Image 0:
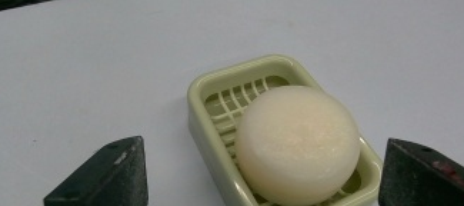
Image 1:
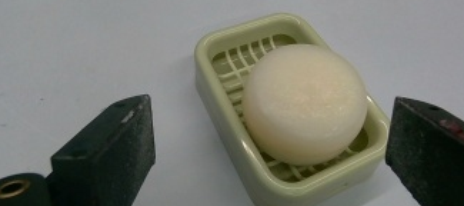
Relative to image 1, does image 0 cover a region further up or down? up
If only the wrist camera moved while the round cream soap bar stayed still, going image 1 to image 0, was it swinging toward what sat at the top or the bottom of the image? the top
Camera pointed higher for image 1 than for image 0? no
